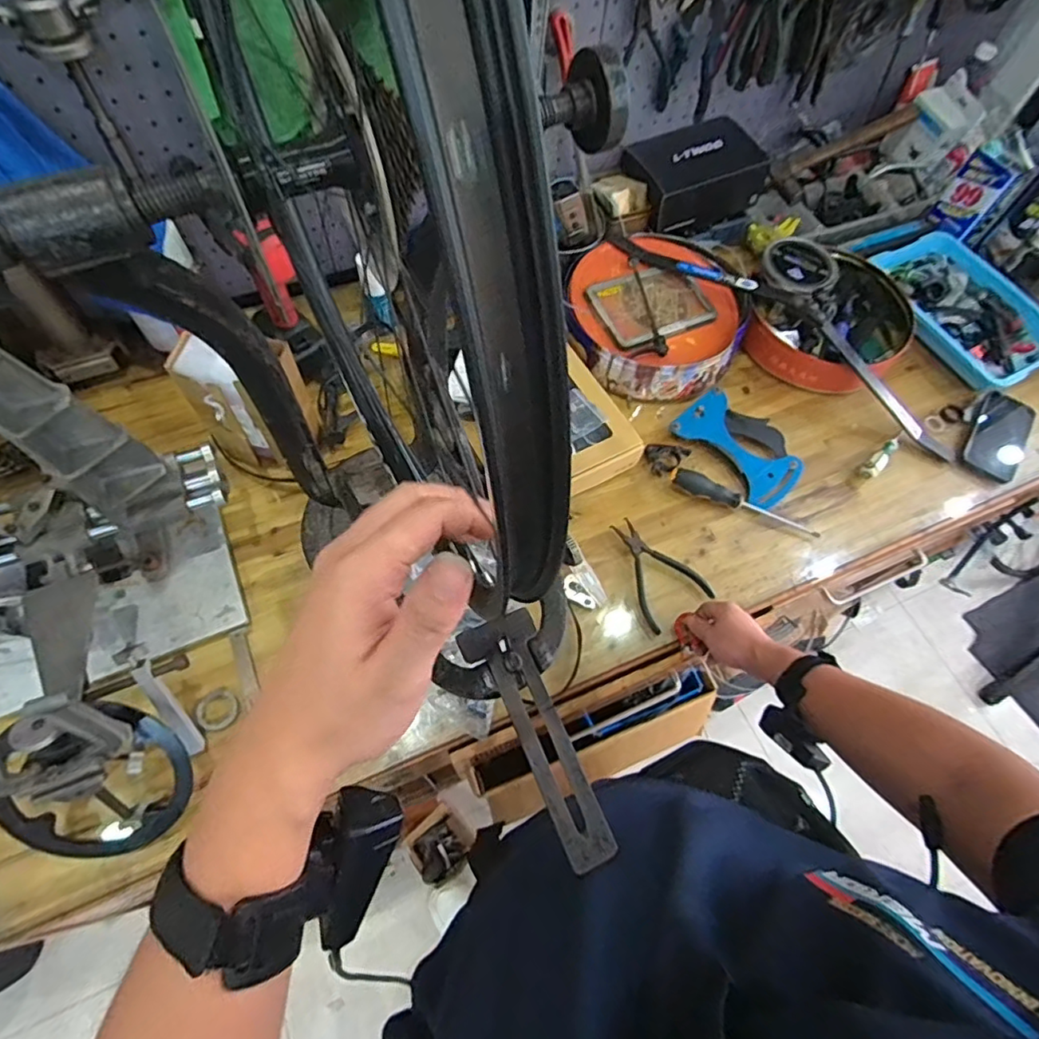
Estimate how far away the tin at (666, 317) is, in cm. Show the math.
Opposite edges: (568, 317), (745, 317)
Physical span across the line of sight ≈ 28.6 cm
Apparent span = 745 − 568 = 177 px
Focal length ≈ 580 px
Distance = focal length × physical span / apparent span = 580 × 28.6 / 177 = 93.7 cm
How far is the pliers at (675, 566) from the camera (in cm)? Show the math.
Opposite edges: (612, 527), (714, 598)
Physical span across the line of sight ≈ 16.7 cm
Apparent span = √((714 − 612)² + (598 − 527)²) = 124 px
Distance = focal length × physical span / apparent span = 580 × 16.7 / 124 = 78.1 cm
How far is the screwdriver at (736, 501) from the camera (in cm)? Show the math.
Opposite edges: (670, 478), (818, 533)
Physical span across the line of sight ≈ 22.8 cm
Apparent span = √((818 − 670)² + (533 − 478)²) = 158 px
Distance = focal length × physical span / apparent span = 580 × 22.8 / 158 = 83.7 cm
